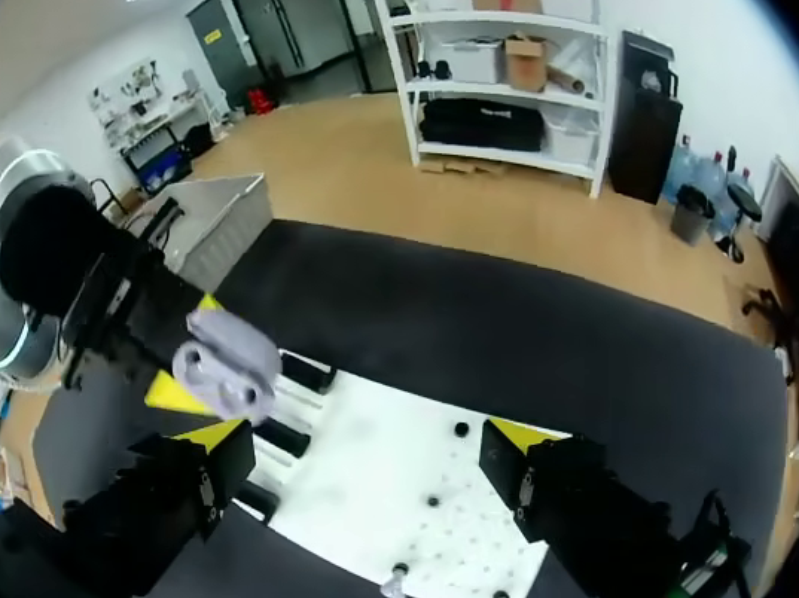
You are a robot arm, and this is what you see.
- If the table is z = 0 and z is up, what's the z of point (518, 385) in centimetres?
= 0.0
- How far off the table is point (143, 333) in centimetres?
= 16.4
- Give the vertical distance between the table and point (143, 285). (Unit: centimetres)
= 17.9
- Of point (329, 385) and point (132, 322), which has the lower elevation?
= point (329, 385)
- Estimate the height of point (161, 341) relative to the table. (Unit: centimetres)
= 16.0
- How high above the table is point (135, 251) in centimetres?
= 19.4
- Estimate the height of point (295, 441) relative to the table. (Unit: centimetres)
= 2.7
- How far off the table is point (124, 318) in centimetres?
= 17.4
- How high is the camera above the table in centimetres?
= 25.6
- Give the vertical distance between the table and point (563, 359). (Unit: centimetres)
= 0.0
